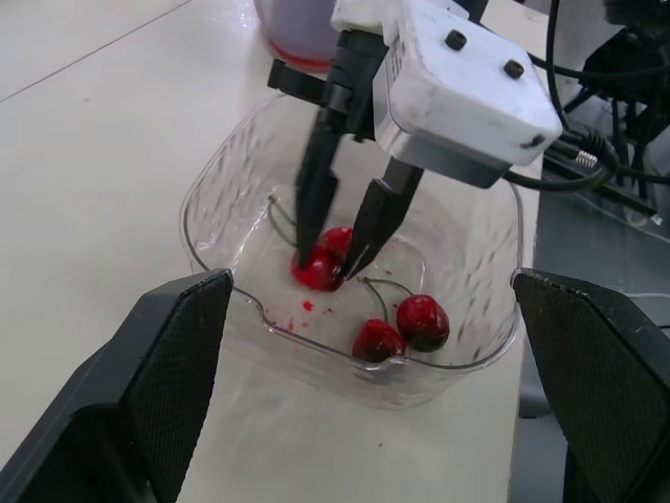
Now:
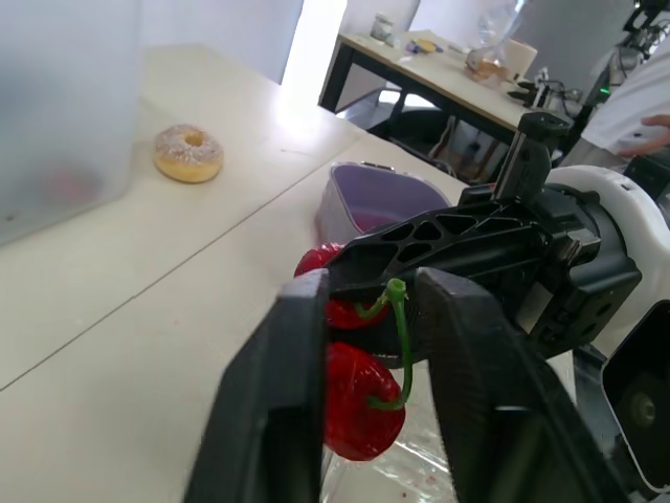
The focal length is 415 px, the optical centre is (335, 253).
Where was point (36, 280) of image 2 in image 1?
out of view
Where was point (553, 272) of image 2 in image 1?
moved
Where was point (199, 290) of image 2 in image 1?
[125, 66]
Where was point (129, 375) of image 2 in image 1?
[50, 132]
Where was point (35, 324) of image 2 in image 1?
out of view
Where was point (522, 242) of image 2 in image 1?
moved
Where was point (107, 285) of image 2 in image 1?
[21, 62]
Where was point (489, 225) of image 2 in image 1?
moved
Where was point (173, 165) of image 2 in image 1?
out of view
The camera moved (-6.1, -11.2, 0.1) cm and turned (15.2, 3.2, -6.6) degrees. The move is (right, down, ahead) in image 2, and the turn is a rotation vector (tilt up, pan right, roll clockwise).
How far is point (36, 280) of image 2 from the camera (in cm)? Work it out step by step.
Match in image 1: out of view, so can't triangulate
Depth ≈ 30.4 cm
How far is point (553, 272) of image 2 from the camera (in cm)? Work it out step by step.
Match in image 1: it moved, so can't triangulate
Depth ≈ 12.2 cm
